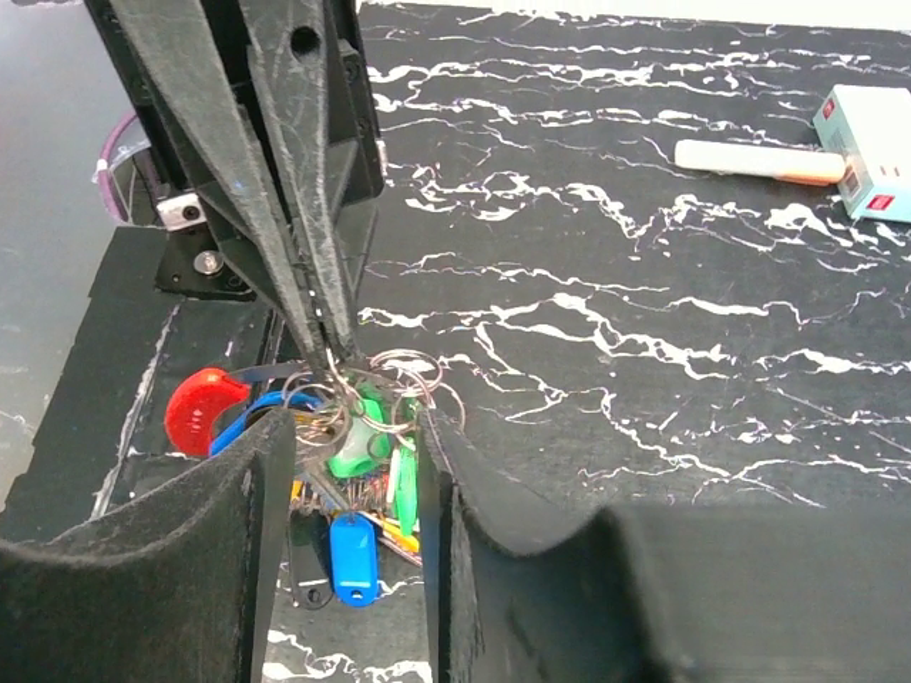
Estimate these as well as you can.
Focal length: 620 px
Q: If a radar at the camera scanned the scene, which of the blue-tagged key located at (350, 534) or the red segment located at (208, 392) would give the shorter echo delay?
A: the red segment
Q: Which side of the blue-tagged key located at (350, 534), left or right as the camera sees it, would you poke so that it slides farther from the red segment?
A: left
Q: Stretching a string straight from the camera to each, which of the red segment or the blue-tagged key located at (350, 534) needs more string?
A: the blue-tagged key
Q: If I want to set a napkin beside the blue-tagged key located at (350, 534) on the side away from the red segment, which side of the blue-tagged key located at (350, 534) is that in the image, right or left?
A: right
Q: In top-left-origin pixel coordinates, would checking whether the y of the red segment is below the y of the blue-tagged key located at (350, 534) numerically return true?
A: yes
